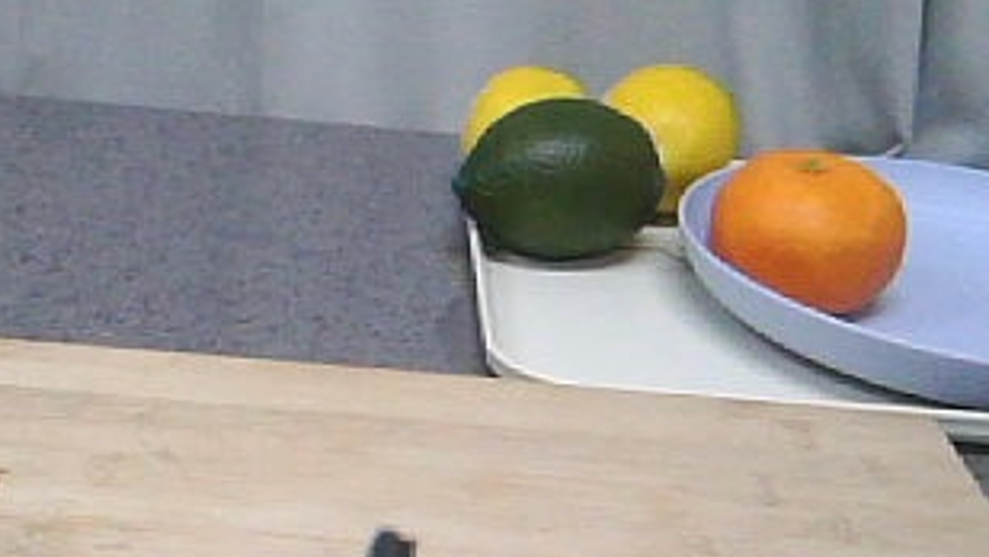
<question>Teleop here, how wide is the green fruit near (564,180) so I can set the jaws in millimetres? Answer in a sentence.</question>
<answer>The breadth of the green fruit near (564,180) is about 87 millimeters.</answer>
<question>Tell me how far into the scene the wooden board near (104,516) sits, measured from the camera. (in millimetres) Answer in a sentence.</question>
<answer>The wooden board near (104,516) appears at a camera distance of 438 millimeters.</answer>
<question>I'd like the distance from the camera to the yellow lemon near (686,107). (in millimetres) Answer in a sentence.</question>
<answer>The camera is separated from the yellow lemon near (686,107) by 707 millimeters.</answer>
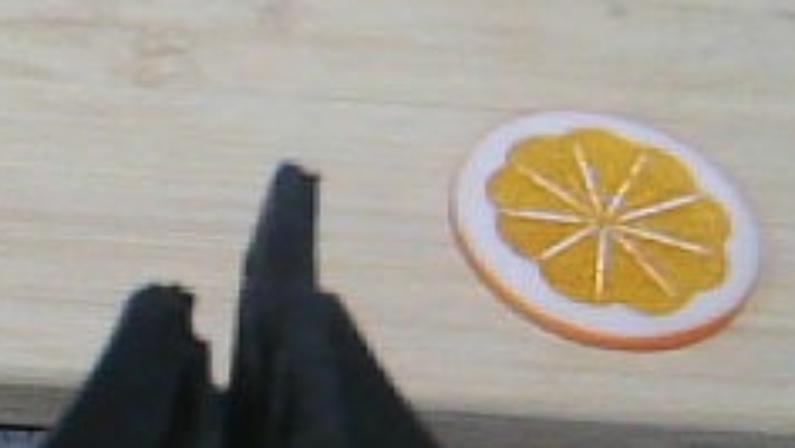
<question>Teleop here, how wide is the orange slice near (604,227) so I can set the jaws in millimetres? Answer in a sentence.</question>
<answer>The breadth of the orange slice near (604,227) is about 57 millimeters.</answer>
<question>Tell me how far into the scene the orange slice near (604,227) sits, measured from the camera. (in millimetres) Answer in a sentence.</question>
<answer>The orange slice near (604,227) appears at a camera distance of 315 millimeters.</answer>
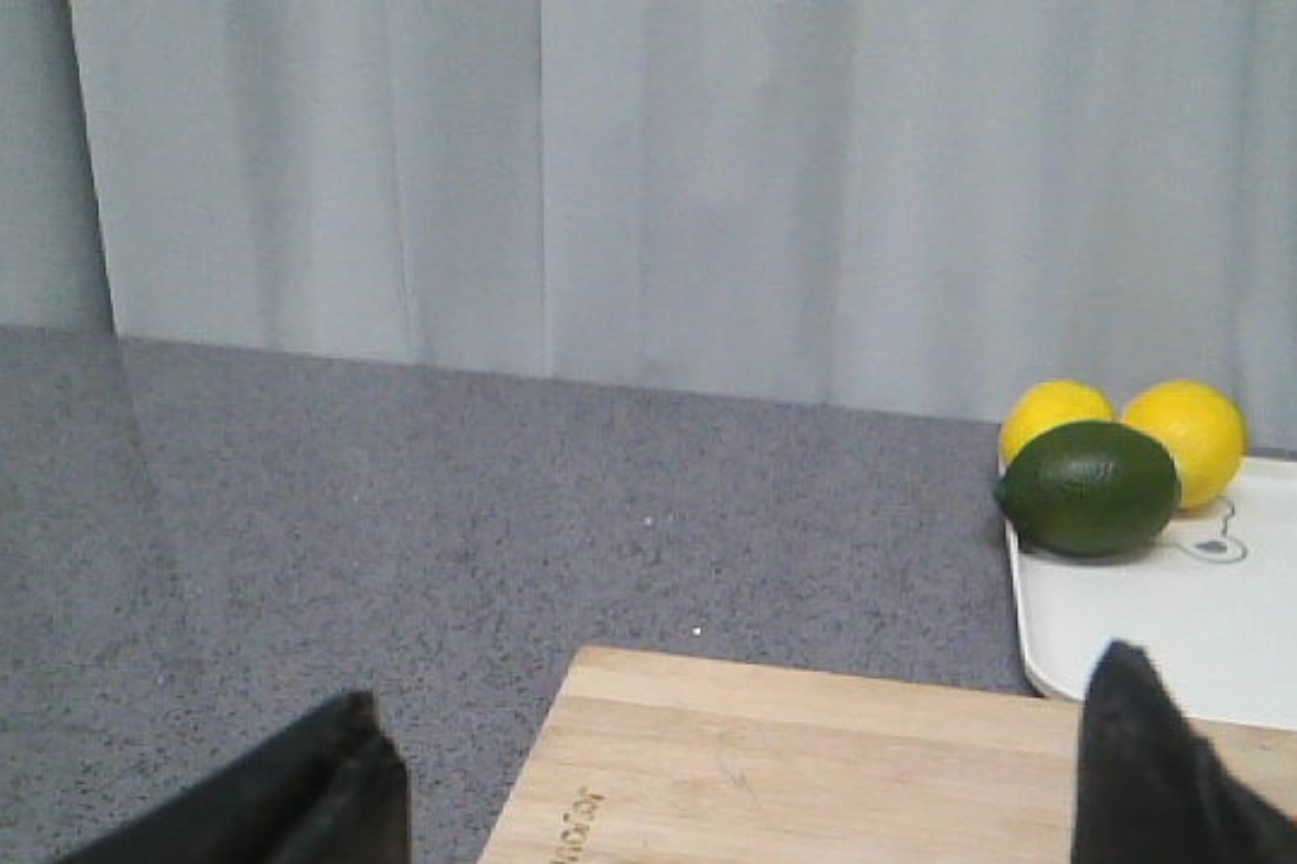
<question>Tell me how far into the scene the green fruit near (1088,492) sits, measured from the camera. (in millimetres) Answer in a sentence.</question>
<answer>The green fruit near (1088,492) appears at a camera distance of 558 millimeters.</answer>
